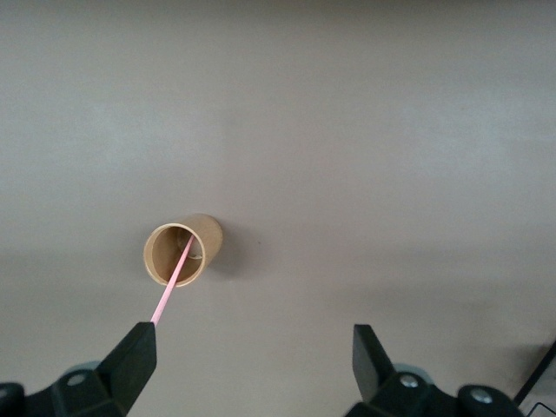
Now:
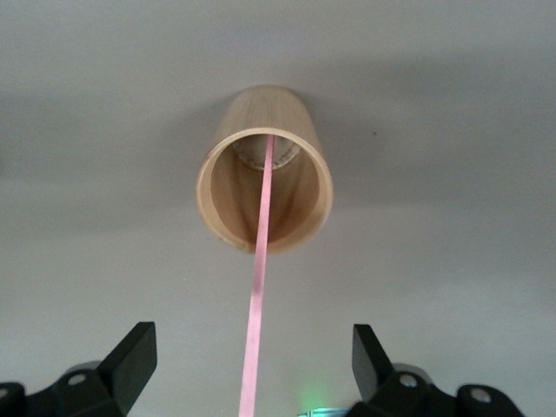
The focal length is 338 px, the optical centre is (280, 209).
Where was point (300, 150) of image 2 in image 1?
[213, 247]
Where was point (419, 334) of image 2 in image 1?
[311, 405]
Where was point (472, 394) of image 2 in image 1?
on the gripper
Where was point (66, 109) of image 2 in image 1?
[95, 218]
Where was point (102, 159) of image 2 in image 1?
[106, 246]
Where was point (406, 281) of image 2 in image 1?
[292, 350]
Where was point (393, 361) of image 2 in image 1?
on the gripper
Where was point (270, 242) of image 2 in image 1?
[177, 282]
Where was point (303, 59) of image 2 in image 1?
[219, 202]
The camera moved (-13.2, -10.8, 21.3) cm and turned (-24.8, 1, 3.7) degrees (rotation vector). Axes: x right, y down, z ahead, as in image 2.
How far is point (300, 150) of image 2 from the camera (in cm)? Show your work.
Match in image 1: (213, 247)
Lens distortion: small
With the camera's turn undone = (213, 247) rotated by (24.8, -1, -3.7) degrees = (201, 101)
Disparity in x = 201 − 300 = -99 px
Pixels from centre = 201 − 280 = -79 px
Depth = (focal length × move right − pixels from centre × move ahead) / disparity = (338 × (-13.2) − (-79) × 21.3) / (-99) = (-4461.6 − (-1682.7)) / (-99) = -2778.9 / (-99) = 28.1 cm
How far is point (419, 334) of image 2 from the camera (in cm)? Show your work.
Match in image 1: (311, 405)
Lens distortion: small
With the camera's turn undone = (311, 405) rotated by (24.8, -1, -3.7) degrees = (308, 239)
Disparity in x = 308 − 419 = -111 px
Pixels from centre = 308 − 280 = 28 px
Depth = (focal length × move right − pixels from centre × move ahead) / disparity = (338 × (-13.2) − 28 × 21.3) / (-111) = (-4461.6 − 596.4) / (-111) = -5058 / (-111) = 45.6 cm
